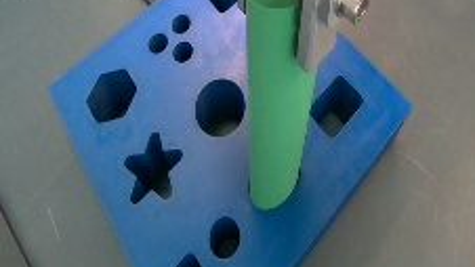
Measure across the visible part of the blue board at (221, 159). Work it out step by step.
True size ≈ 23.0 cm
Edges: (103, 47), (312, 245)
Size in the image = √((312 − 103)² + (245 − 47)²) = 288 px
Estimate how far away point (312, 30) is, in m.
0.14
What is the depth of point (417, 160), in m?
0.31
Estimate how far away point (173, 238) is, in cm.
23.7
